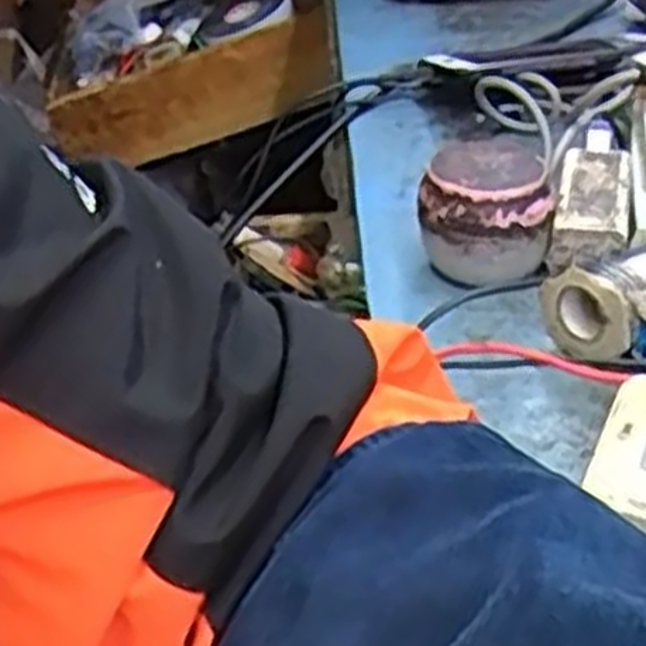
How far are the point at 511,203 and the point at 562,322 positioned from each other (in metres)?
0.058

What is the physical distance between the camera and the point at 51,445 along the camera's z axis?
283mm

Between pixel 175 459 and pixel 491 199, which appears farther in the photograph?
pixel 491 199

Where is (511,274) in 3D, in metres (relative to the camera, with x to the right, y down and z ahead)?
(0.087, -0.022, 0.515)

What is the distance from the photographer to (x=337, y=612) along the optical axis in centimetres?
27.6

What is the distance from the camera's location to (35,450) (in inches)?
11.19

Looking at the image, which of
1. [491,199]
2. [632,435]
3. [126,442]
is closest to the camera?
[126,442]

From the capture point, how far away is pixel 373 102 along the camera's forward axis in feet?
2.311

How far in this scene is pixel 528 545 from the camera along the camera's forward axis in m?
0.261

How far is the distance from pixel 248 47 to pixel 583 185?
0.718 meters

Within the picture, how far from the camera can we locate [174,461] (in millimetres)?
291

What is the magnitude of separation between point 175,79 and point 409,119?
61.1cm

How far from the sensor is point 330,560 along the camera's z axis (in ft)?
0.935

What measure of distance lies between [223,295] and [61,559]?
79mm

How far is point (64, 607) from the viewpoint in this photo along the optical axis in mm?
303

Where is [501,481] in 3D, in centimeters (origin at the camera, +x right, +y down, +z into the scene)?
(4.6, 4.0, 28.8)

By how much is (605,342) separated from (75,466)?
0.255 m

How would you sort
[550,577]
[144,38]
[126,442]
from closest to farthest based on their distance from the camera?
[550,577], [126,442], [144,38]

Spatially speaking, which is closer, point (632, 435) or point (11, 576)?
point (11, 576)

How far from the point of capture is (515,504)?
0.278 metres

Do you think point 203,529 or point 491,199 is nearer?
point 203,529

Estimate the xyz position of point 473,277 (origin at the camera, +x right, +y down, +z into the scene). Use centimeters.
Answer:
(7.0, -2.1, 52.0)
